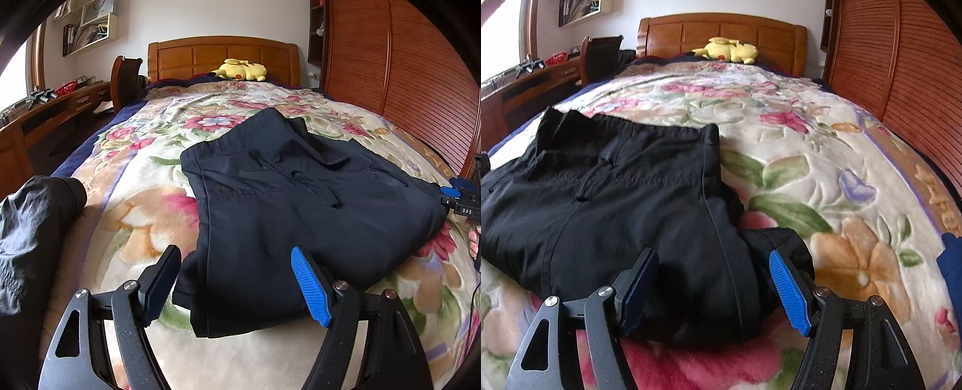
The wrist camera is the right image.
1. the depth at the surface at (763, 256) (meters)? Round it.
0.13 m
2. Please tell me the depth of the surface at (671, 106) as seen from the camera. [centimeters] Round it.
56 cm
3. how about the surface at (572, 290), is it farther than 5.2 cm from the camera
yes
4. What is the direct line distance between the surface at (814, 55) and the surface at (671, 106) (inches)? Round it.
64 in
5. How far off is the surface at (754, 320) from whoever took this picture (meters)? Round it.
0.10 m
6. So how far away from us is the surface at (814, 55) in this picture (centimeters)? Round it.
137 cm
